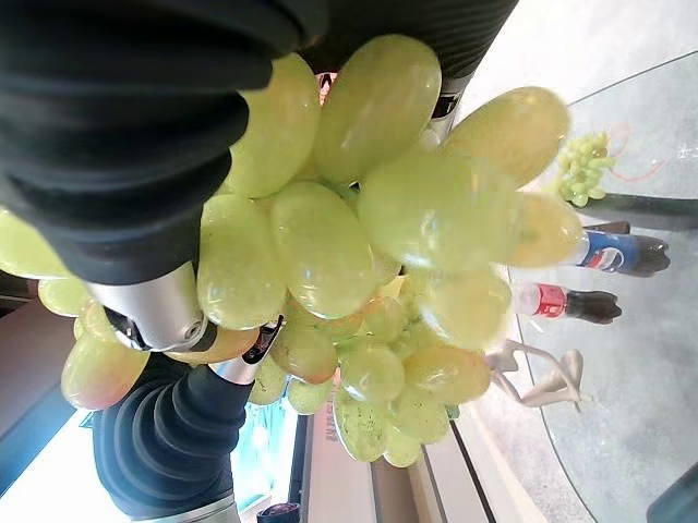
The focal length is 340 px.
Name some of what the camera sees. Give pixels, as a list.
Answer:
- grapes (360, 240)

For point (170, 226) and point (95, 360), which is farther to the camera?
point (95, 360)

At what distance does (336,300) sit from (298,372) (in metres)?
0.076

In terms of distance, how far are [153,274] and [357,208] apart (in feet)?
0.147

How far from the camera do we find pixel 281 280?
7.9 centimetres

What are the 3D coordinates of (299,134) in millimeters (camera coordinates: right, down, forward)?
(-8, -33, 77)

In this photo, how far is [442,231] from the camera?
7.3cm

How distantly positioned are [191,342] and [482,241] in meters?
0.075

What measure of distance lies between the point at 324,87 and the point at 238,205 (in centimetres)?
3.5

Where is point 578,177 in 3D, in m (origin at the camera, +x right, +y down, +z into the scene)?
(0.488, -0.207, 0.696)

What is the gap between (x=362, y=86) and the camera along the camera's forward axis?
7.5 cm

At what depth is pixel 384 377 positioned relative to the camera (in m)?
0.134

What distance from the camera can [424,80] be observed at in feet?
0.238

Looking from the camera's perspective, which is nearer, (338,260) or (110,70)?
(110,70)

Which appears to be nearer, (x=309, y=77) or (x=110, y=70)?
(x=110, y=70)

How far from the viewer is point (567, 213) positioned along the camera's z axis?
0.085 meters

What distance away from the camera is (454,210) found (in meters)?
0.070

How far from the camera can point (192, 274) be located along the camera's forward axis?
7.3 cm
